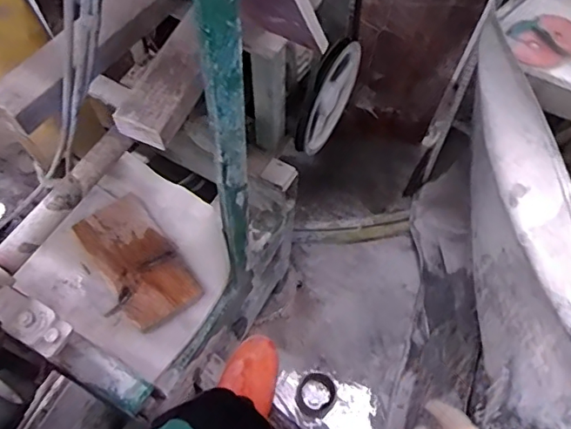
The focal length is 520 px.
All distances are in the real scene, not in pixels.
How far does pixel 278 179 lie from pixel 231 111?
36.1 cm

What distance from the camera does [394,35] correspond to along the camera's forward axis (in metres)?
1.173

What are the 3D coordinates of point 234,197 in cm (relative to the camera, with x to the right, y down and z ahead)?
(-6.5, -2.2, 67.1)

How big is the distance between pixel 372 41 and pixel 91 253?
732 mm

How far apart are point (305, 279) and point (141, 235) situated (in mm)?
523

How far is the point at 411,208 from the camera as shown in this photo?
1.375m

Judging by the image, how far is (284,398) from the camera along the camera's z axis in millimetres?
1150

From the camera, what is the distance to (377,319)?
125.6 centimetres

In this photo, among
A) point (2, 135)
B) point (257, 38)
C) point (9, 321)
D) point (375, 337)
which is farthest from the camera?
point (375, 337)

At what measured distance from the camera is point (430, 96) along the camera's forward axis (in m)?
1.314

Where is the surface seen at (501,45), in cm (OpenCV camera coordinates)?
(31.6, -24.6, 76.2)

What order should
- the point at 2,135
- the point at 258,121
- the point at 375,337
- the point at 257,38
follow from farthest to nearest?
the point at 375,337
the point at 2,135
the point at 258,121
the point at 257,38

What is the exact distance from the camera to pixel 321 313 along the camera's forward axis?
124.5 cm

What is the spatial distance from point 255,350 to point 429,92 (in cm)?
78.9

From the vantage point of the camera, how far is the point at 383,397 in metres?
1.177

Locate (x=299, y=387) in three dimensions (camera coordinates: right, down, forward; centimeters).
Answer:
(3.2, 38.6, 116.5)

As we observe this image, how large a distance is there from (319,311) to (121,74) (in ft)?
2.294

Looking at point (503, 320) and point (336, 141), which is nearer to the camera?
point (503, 320)

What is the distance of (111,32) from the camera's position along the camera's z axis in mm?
670

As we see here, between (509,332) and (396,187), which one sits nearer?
(509,332)

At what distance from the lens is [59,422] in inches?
25.37

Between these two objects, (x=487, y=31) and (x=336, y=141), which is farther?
(x=336, y=141)

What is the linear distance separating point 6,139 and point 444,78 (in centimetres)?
98.7
